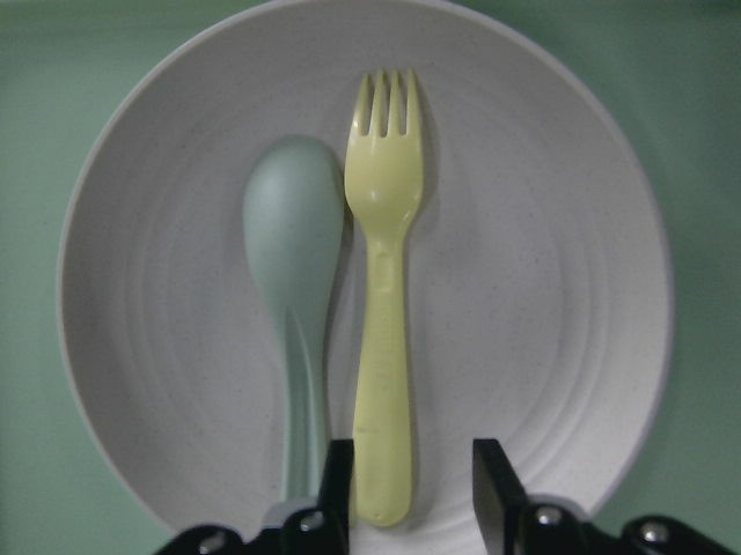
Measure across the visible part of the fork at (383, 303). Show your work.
Real size ≈ 15.3 cm
Edge pixels: (383, 72), (383, 525)
Size in the image = 525 − 72 = 453 px
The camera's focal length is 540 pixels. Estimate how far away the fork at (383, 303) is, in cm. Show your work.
Distance = focal length × real size / size in the image = 540 × 15.3 / 453 = 18.2 cm
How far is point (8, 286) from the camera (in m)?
0.21
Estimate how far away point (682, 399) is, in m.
0.18
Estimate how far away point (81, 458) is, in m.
0.21
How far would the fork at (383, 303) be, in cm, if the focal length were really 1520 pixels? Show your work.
Distance = focal length × real size / size in the image = 1520 × 15.3 / 453 = 51.3 cm
